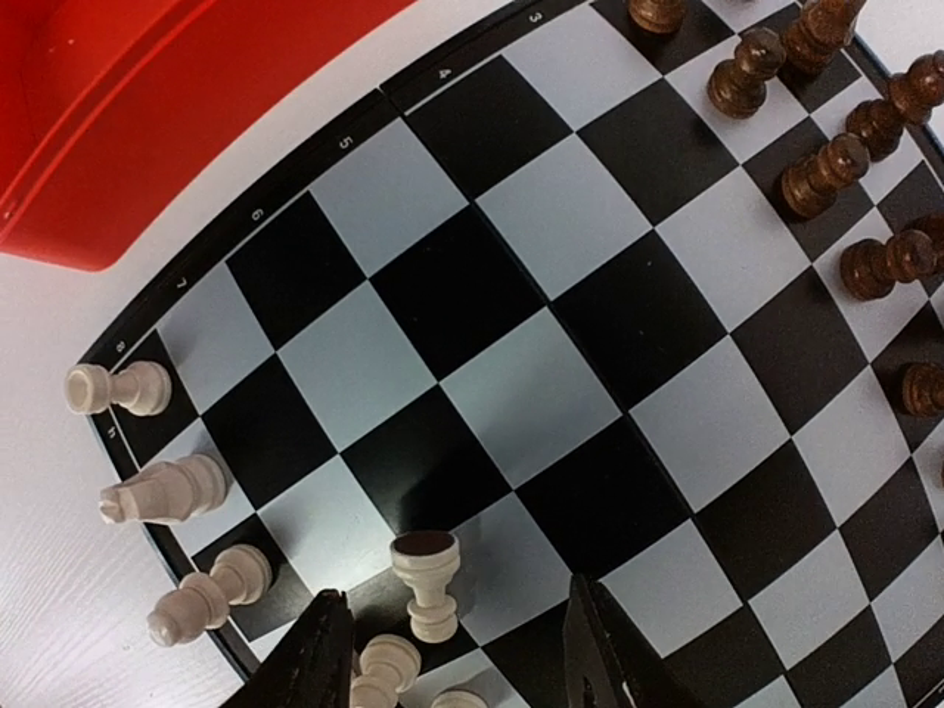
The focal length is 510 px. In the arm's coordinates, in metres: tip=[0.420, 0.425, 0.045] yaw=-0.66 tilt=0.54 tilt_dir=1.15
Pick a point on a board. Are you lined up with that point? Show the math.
Board: pixel (522, 313)
Spot straight below the gripper: (472, 569)
Offset right in the picture ≈ 0.014 m
Offset up in the picture ≈ 0.062 m
Picture right, in the arm's axes = (cos(yaw), sin(yaw)) = (cos(-0.66), sin(-0.66)) = (0.790, -0.613)
Picture up, in the arm's axes = (-sin(yaw), cos(yaw)) = (0.613, 0.790)
Move = offset right · picture right + offset up · picture up = 0.014 · (0.790, -0.613) + 0.062 · (0.613, 0.790) = (0.049, 0.040) m
New position = tip + move = (0.420, 0.425) + (0.049, 0.040) = (0.469, 0.465) m
Distance to move = √(0.049² + 0.040²) = 0.063 m
Lined up (within 0.02 m)? 0.063 ≥ 0.02, so no
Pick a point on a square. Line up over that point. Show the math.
Square: pixel (351, 362)
Spot straight below the gripper: (472, 569)
Offset right in the picture ≈ -0.029 m
Offset up in the picture ≈ 0.052 m
Picture right, in the arm's axes = (cos(yaw), sin(yaw)) = (cos(-0.66), sin(-0.66)) = (0.790, -0.613)
Picture up, in the arm's axes = (-sin(yaw), cos(yaw)) = (0.613, 0.790)
Move = offset right · picture right + offset up · picture up = -0.029 · (0.790, -0.613) + 0.052 · (0.613, 0.790) = (0.009, 0.059) m
New position = tip + move = (0.420, 0.425) + (0.009, 0.059) = (0.429, 0.484) m
Distance to move = √(0.009² + 0.059²) = 0.060 m
Lined up before moving (within 0.02 m)? 0.060 ≥ 0.02, so no
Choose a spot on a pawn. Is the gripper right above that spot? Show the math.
Pawn: pixel (739, 80)
Spot straight below the gripper: (472, 569)
Offset right in the picture ≈ 0.071 m
Offset up in the picture ≈ 0.119 m
Picture right, in the arm's axes = (cos(yaw), sin(yaw)) = (cos(-0.66), sin(-0.66)) = (0.790, -0.613)
Picture up, in the arm's axes = (-sin(yaw), cos(yaw)) = (0.613, 0.790)
Move = offset right · picture right + offset up · picture up = 0.071 · (0.790, -0.613) + 0.119 · (0.613, 0.790) = (0.129, 0.050) m
New position = tip + move = (0.420, 0.425) + (0.129, 0.050) = (0.549, 0.475) m
Distance to move = √(0.129² + 0.050²) = 0.138 m
Lined up (within 0.02 m)? 0.138 ≥ 0.02, so no
